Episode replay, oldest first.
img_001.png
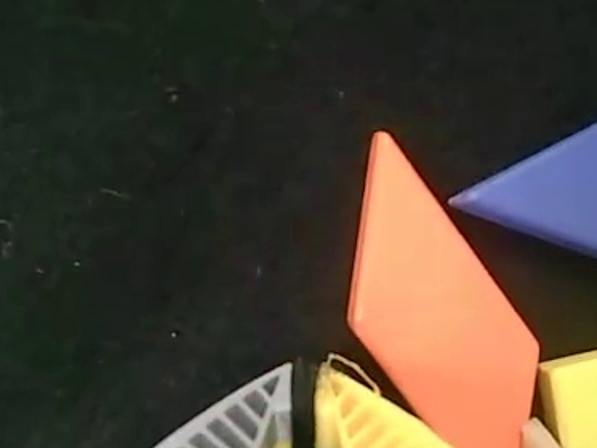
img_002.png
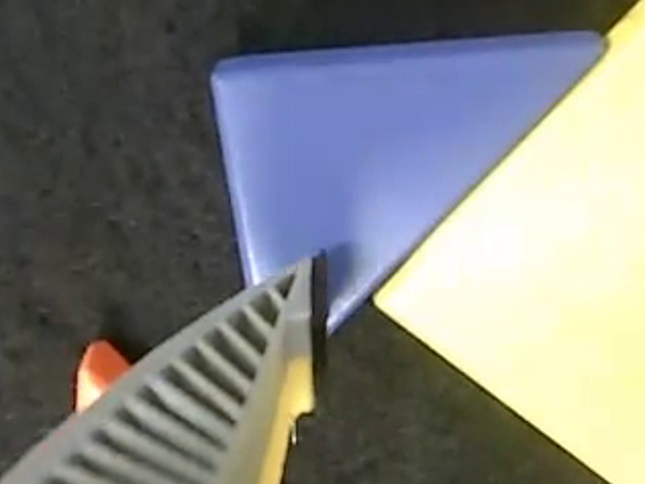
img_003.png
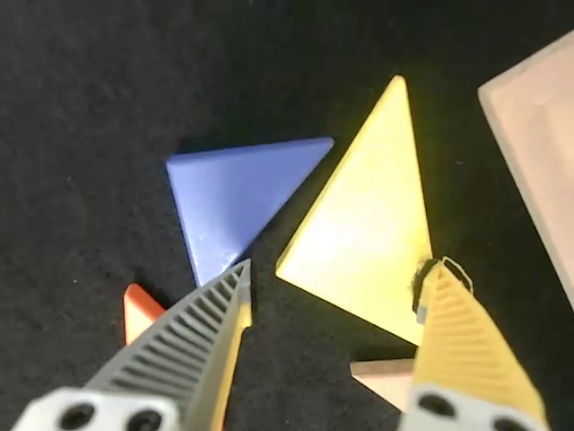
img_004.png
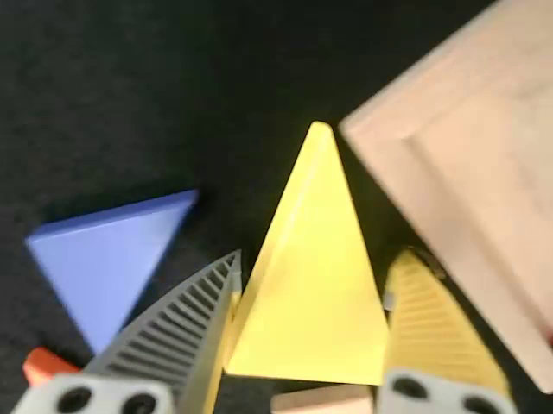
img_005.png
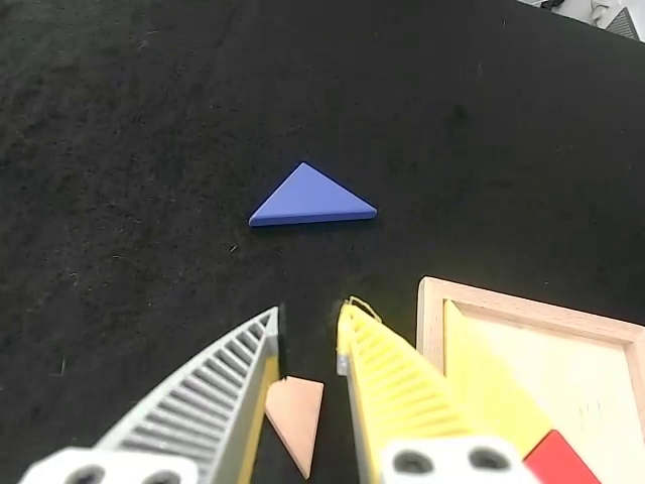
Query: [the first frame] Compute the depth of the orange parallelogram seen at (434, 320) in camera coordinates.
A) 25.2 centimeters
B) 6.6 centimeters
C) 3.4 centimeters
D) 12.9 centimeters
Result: D)
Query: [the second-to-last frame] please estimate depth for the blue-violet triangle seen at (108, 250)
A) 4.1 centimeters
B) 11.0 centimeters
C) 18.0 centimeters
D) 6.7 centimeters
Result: B)
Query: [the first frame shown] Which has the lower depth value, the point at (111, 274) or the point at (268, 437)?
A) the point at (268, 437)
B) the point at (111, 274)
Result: A)
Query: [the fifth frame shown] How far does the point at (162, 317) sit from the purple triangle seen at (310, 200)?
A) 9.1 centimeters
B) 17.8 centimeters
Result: A)
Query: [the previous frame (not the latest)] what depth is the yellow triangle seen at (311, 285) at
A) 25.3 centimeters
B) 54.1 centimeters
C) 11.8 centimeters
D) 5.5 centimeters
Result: C)
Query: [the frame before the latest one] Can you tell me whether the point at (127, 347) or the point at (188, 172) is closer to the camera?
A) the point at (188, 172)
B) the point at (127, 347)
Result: B)
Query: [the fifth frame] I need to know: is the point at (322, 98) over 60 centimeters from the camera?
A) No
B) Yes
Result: A)
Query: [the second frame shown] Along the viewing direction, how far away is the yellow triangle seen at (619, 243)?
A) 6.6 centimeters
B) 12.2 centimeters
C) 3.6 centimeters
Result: B)
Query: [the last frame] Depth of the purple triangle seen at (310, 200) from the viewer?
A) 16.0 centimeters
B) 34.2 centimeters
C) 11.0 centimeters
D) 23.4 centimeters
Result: D)
